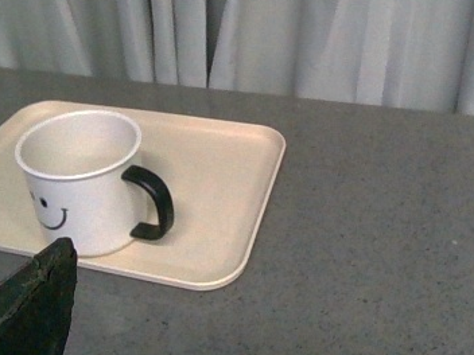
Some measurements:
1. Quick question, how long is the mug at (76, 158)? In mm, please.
close to 121 millimetres
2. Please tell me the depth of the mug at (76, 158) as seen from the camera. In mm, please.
Approximately 452 millimetres.
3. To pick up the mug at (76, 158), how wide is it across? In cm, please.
I'd put it at 8.5 centimetres.
